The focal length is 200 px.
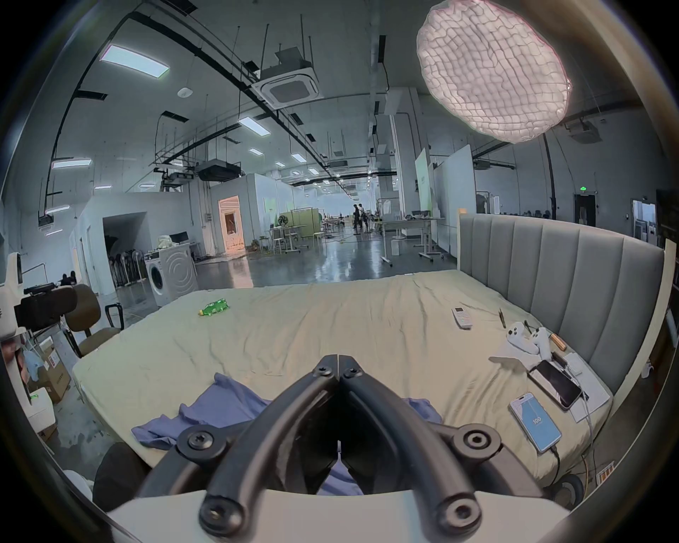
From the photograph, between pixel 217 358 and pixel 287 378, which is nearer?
pixel 287 378

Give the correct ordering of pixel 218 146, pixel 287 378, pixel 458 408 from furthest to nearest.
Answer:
pixel 218 146
pixel 287 378
pixel 458 408

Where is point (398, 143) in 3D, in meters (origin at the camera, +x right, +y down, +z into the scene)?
(1.834, -4.009, 5.297)

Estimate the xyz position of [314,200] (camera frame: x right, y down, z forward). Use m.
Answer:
(-0.995, -2.814, 7.551)

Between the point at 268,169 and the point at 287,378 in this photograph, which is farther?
the point at 268,169

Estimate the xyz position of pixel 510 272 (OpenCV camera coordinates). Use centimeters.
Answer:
(70.5, 0.3, 63.3)

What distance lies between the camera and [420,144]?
204.22 inches

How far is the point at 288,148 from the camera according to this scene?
7005mm

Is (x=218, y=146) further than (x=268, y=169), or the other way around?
(x=268, y=169)

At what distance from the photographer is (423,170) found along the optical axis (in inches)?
146.83

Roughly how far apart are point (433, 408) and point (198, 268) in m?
7.04

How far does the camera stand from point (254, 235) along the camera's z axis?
281.33 inches

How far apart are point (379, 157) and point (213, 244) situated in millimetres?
7636

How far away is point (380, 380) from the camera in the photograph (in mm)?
436

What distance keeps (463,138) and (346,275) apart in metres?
7.88

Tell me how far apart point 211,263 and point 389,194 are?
6.99 meters

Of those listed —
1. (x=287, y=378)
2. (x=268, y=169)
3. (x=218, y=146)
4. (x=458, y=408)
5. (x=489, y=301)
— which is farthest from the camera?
(x=268, y=169)

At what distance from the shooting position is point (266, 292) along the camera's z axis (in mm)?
1143

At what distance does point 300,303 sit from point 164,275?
2.43m

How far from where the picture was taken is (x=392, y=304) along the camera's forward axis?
2.719 feet

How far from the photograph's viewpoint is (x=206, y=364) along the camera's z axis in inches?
19.93

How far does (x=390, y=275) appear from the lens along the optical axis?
2.82 meters

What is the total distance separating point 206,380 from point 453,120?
30.850 ft
